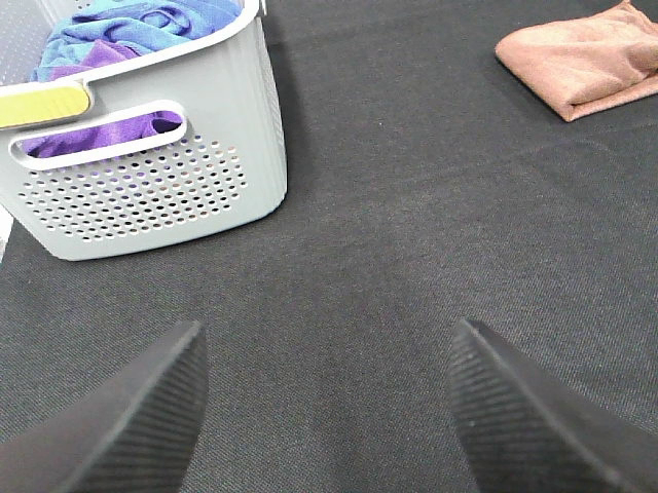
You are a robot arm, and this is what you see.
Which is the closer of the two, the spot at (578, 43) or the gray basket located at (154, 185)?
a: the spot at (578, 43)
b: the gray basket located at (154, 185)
b
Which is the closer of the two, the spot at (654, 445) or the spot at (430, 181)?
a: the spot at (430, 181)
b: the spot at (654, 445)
b
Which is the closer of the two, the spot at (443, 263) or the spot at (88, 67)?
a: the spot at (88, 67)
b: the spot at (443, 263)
b
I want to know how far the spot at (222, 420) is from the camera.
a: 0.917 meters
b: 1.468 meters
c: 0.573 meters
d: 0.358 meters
d
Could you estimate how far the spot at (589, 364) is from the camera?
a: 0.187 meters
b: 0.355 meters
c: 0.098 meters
b
